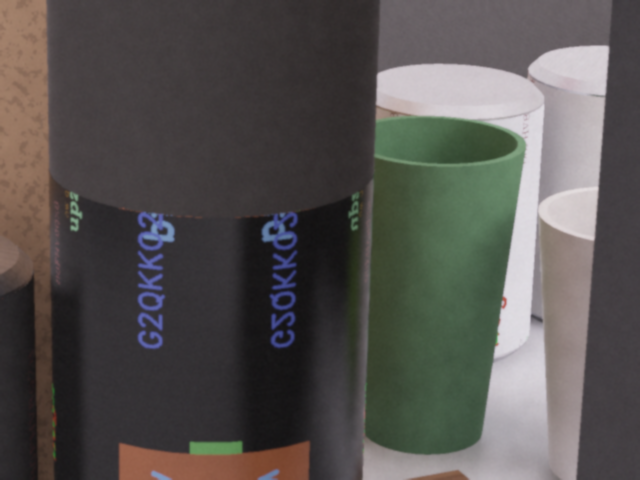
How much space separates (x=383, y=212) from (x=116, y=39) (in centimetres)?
22.8

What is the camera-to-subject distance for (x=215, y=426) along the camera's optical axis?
20.88 inches

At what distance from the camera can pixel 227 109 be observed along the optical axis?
0.503 m

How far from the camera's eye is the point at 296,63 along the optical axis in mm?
505

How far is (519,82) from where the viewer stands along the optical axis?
2.711 feet

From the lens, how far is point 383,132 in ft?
2.474

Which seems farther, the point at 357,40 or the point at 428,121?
the point at 428,121

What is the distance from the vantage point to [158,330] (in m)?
0.523

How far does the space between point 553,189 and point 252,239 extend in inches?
13.95

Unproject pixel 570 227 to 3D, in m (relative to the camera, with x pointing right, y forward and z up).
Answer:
(0.090, 0.735, 0.005)

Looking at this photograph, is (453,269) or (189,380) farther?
(453,269)

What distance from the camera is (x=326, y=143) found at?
0.518 metres

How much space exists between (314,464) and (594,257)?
0.143 m

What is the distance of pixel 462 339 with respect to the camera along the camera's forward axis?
0.731 m

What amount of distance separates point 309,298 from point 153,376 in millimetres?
45

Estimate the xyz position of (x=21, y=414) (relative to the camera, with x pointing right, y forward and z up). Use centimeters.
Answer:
(-8.5, 57.8, -5.0)

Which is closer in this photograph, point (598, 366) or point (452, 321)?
point (598, 366)
